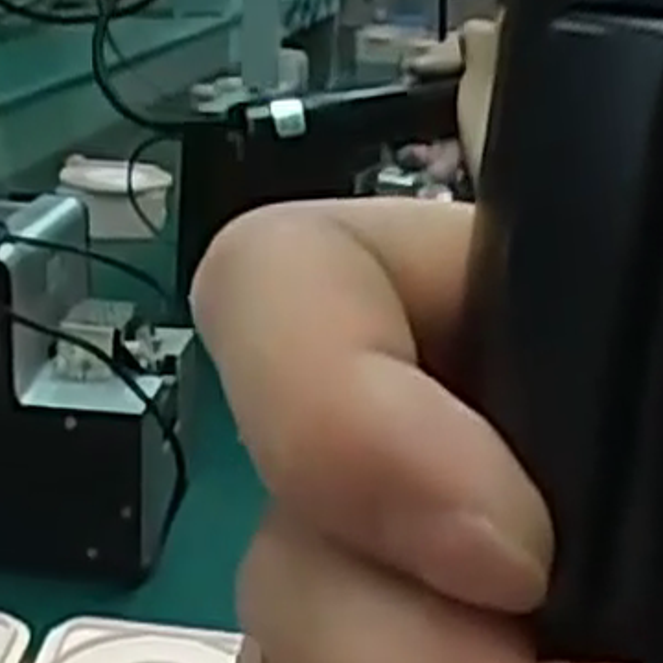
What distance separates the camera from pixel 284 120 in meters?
0.740

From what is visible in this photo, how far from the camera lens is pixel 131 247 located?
1169 millimetres

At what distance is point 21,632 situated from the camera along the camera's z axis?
0.476 metres

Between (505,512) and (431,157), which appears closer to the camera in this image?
(505,512)

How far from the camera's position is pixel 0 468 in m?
0.577

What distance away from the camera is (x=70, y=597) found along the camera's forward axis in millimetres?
594

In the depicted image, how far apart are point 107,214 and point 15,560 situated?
0.636 meters

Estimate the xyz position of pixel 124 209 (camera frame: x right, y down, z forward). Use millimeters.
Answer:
(-183, -108, 1194)

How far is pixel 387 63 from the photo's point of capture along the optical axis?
2.485 m

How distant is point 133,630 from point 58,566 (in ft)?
0.400

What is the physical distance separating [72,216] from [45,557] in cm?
17.6

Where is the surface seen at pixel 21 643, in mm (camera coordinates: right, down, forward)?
(-109, 109, 475)

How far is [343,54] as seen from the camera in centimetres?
239.2

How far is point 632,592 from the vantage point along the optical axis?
0.409ft

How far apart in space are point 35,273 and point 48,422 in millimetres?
66

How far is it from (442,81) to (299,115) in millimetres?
88

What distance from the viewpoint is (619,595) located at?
0.409ft

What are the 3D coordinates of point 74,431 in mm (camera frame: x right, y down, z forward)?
(-109, 43, 577)

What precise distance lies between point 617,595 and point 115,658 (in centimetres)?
36.3
